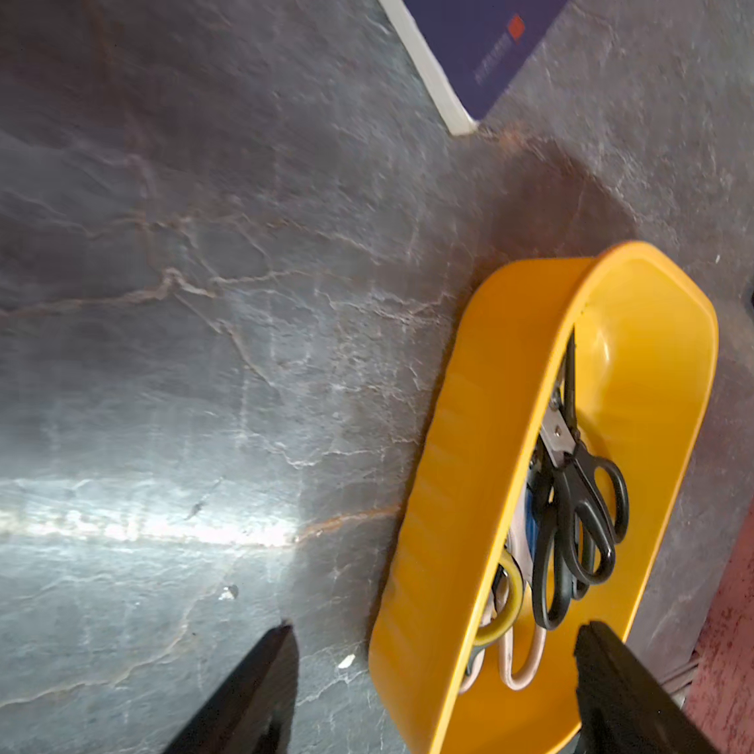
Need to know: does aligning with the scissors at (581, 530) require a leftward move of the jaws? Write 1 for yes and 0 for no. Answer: 0
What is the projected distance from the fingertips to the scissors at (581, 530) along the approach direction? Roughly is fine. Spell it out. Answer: Fourteen centimetres.
